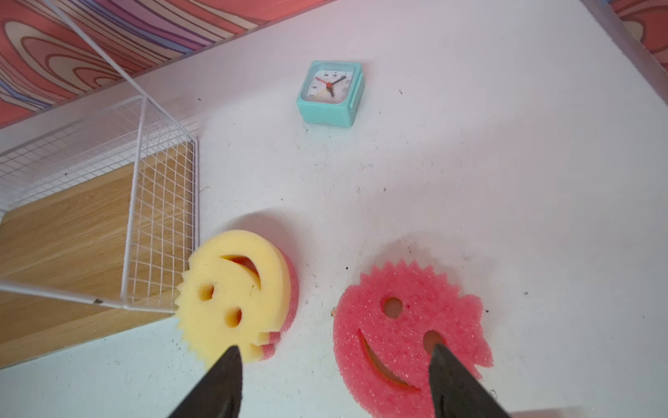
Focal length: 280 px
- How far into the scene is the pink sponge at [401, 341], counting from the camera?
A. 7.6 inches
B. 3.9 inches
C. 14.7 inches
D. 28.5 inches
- A
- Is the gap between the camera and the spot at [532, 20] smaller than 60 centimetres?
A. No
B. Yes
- B
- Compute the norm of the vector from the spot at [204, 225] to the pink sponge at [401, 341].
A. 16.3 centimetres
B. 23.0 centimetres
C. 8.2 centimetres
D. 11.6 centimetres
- B
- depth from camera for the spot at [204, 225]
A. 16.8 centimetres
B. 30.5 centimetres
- B
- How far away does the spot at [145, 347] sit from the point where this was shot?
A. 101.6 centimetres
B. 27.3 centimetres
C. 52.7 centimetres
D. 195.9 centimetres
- B
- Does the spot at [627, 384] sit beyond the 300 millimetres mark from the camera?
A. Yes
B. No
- B
